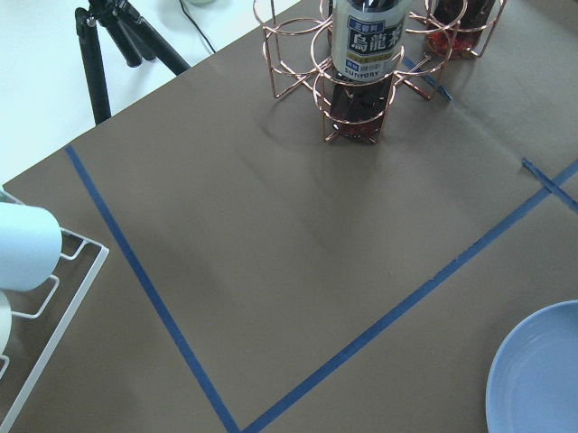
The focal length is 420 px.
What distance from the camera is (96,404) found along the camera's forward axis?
15.61 inches

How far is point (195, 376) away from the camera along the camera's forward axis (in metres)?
0.398

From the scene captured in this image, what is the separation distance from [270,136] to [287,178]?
0.198 ft

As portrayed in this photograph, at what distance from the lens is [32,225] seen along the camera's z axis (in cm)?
35.3

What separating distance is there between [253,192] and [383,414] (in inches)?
10.12

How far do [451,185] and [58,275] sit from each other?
0.433 m

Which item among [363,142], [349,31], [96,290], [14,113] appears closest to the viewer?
[349,31]

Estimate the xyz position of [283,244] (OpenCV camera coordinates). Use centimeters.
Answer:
(-0.7, 2.6, 44.3)

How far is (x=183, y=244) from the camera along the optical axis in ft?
1.487

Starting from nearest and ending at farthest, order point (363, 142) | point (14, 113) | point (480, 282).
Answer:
point (480, 282), point (363, 142), point (14, 113)

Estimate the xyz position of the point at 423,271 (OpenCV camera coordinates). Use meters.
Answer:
(0.133, 0.053, 0.417)

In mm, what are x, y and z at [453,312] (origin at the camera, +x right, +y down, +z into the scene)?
(156, 89, 399)

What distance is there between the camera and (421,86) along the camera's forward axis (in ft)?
1.654

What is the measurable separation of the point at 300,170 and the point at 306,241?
8.6 cm

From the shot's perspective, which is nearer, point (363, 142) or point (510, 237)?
point (510, 237)

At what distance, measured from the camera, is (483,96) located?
492mm

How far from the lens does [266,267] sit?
435 millimetres

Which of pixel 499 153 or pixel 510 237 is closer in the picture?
pixel 510 237

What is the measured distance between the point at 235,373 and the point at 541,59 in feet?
1.652

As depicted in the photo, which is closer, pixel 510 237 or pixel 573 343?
pixel 573 343

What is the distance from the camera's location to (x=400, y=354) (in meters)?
0.389

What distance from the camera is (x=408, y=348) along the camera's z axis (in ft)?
1.280

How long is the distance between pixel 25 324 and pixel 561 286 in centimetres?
53.3
